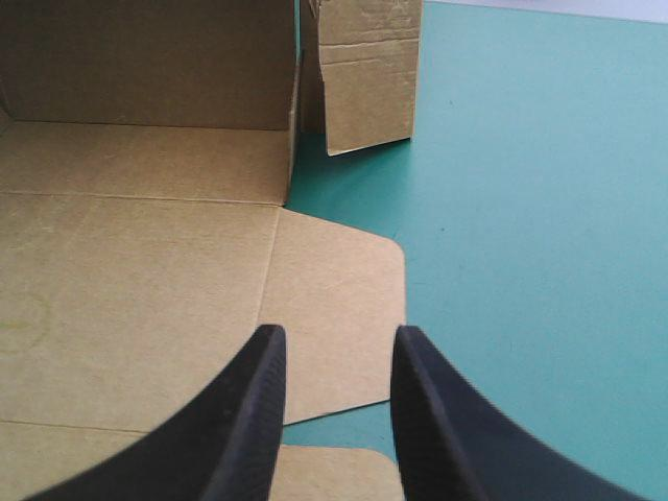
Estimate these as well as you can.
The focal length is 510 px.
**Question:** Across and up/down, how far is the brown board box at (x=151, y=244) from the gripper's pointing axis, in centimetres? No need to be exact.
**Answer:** Left: 13 cm; down: 7 cm.

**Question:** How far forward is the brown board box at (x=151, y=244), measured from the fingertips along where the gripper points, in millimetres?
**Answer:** 246 mm.

